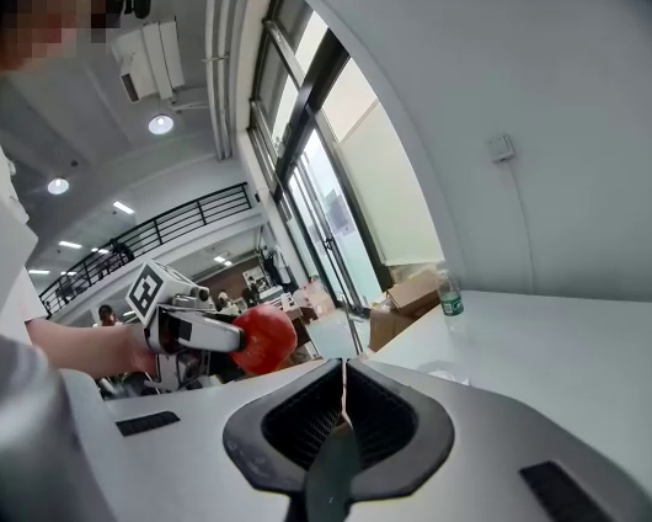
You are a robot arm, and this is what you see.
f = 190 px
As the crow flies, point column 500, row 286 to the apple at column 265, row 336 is eight hundred forty-eight millimetres.
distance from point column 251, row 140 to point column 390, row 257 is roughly four thousand two hundred forty-one millimetres
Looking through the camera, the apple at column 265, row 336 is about one hundred eighty-two millimetres away.
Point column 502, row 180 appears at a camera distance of four hundred forty-one millimetres.
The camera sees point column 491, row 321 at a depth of four hundred sixteen millimetres.
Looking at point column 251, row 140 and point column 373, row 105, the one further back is point column 251, row 140.
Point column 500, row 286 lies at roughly five hundred sixty millimetres from the camera.
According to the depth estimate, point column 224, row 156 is four thousand four hundred forty-seven millimetres from the camera.
